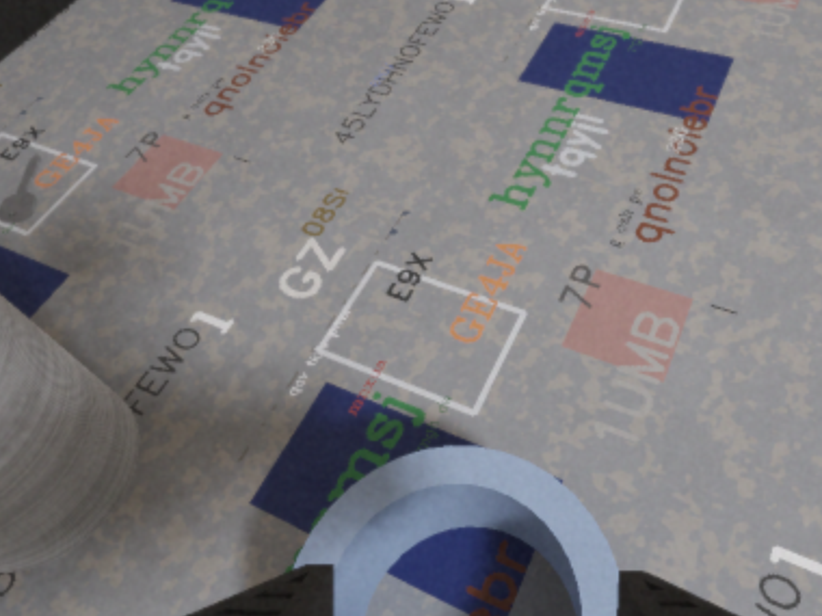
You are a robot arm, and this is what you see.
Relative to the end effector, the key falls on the left.
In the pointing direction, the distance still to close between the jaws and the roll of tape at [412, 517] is 11.6 cm.
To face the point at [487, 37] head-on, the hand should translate 0.4 cm to the right and 16.7 cm up.
